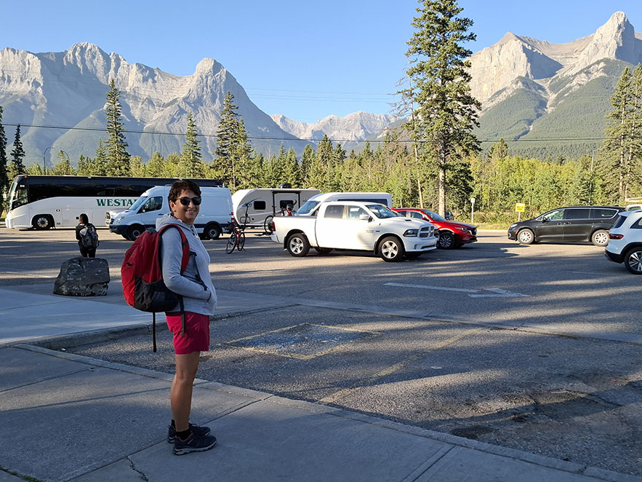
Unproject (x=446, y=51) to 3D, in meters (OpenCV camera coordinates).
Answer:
(9.28, -14.04, 38.83)

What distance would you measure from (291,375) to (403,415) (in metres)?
1.50

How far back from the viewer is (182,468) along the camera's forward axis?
333 cm

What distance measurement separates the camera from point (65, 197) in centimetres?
3449

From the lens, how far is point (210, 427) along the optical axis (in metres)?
3.95

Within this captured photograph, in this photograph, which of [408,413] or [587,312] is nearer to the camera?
[408,413]

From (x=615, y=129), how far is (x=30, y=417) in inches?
2719

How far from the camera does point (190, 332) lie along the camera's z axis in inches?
138

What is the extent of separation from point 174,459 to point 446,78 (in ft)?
130

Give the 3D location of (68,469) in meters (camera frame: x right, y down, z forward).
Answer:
(-1.56, 1.42, 3.35)

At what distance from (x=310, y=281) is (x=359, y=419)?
8.23 m

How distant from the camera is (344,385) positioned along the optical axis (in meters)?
5.14

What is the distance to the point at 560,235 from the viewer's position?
2225cm

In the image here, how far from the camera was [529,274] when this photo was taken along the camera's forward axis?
1321 centimetres

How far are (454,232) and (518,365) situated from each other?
1521cm

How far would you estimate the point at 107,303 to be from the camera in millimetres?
9365

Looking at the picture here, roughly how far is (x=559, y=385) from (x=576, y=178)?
3178 inches

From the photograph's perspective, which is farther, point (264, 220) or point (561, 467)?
point (264, 220)

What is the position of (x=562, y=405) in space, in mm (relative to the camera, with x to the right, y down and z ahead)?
(2110, 1439, 4535)

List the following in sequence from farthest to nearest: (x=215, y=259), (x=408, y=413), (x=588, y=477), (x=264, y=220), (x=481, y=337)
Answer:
1. (x=264, y=220)
2. (x=215, y=259)
3. (x=481, y=337)
4. (x=408, y=413)
5. (x=588, y=477)

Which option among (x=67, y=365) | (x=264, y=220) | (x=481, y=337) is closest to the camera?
(x=67, y=365)

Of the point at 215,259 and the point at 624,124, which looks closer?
the point at 215,259

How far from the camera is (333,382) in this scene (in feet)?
17.2
